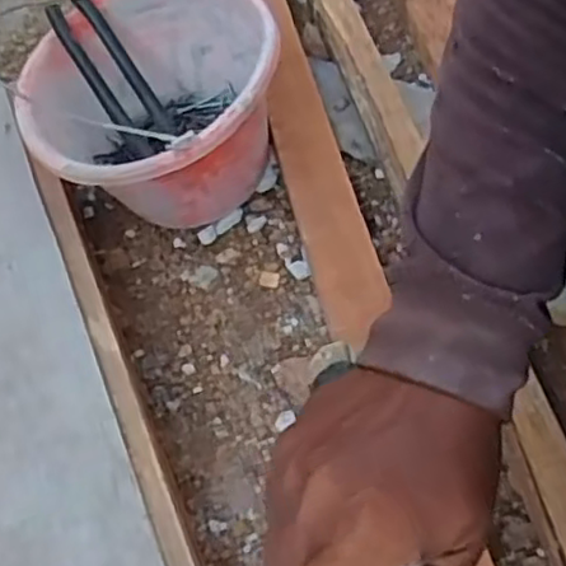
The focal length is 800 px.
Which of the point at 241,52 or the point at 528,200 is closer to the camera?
the point at 528,200

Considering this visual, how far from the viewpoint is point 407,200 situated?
0.373 meters

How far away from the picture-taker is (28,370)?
0.641 m

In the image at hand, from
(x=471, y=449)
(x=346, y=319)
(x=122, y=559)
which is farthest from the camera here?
(x=346, y=319)

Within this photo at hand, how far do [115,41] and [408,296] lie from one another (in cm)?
53.7

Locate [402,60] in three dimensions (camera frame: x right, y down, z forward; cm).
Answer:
(13.6, -25.2, 89.4)

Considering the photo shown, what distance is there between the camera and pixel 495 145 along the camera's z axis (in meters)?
0.337

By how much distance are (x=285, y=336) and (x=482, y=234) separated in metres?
0.414

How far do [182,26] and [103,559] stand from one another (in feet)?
1.654

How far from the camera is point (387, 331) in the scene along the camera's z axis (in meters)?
0.348

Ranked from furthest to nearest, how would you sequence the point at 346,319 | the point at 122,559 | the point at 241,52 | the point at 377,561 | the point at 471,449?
the point at 241,52, the point at 346,319, the point at 122,559, the point at 471,449, the point at 377,561

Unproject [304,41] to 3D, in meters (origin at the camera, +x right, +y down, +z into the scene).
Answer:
(0.025, -0.281, 0.915)

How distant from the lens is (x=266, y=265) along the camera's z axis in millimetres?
780

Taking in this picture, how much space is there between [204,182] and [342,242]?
5.43 inches

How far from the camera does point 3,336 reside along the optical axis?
65.9 cm

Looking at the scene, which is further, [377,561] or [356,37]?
[356,37]

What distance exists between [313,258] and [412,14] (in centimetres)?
33.6

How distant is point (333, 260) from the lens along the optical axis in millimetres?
718

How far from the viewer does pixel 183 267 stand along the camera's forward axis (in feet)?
2.601

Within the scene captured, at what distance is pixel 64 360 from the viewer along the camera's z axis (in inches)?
25.44

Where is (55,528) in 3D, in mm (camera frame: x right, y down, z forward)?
(-158, 170, 572)

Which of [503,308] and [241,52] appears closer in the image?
[503,308]

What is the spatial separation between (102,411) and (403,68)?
51.1 cm
